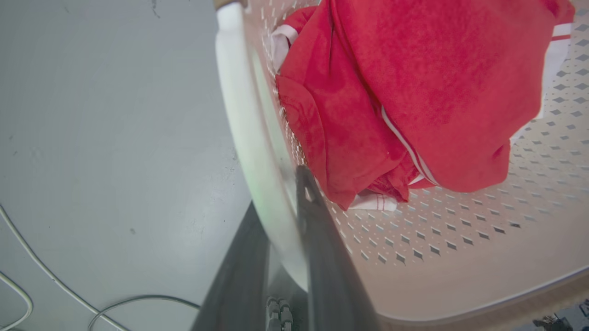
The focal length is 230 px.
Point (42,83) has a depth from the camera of 37 cm.
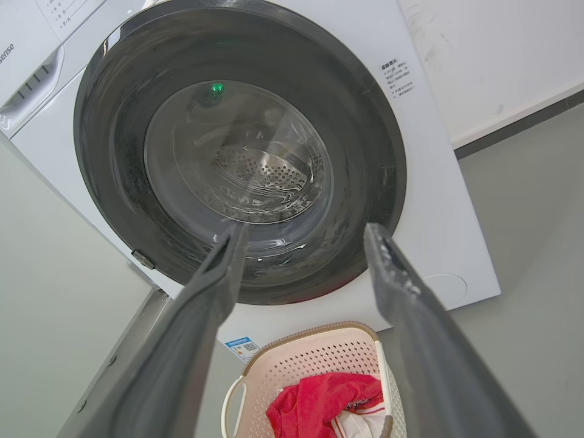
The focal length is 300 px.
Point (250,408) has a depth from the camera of 60 cm.
